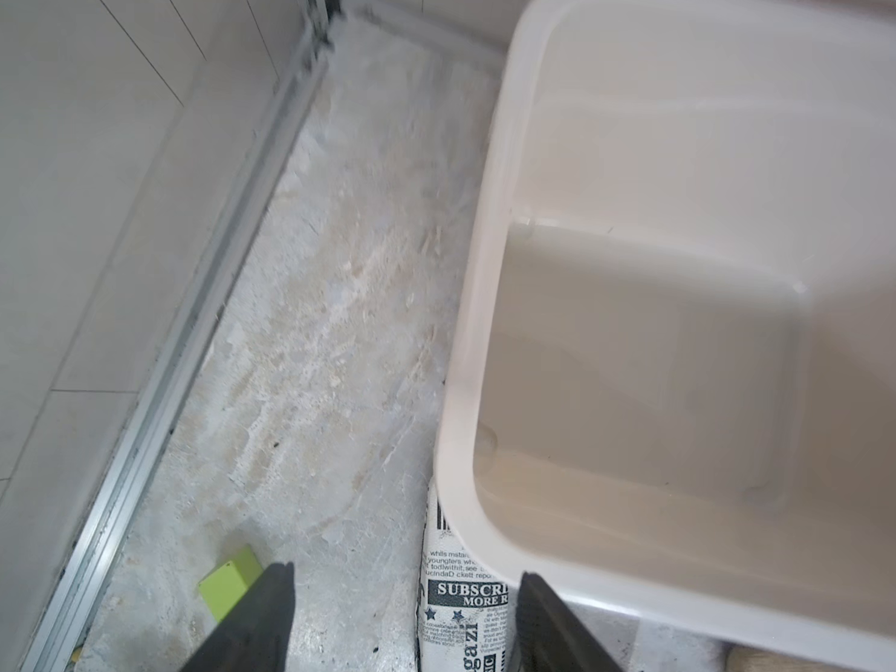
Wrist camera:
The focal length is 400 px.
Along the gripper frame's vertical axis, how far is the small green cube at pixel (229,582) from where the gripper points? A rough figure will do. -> 17 cm down
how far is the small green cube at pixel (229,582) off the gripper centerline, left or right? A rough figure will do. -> 12 cm to the left
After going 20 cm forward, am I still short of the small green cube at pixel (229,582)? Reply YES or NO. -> NO
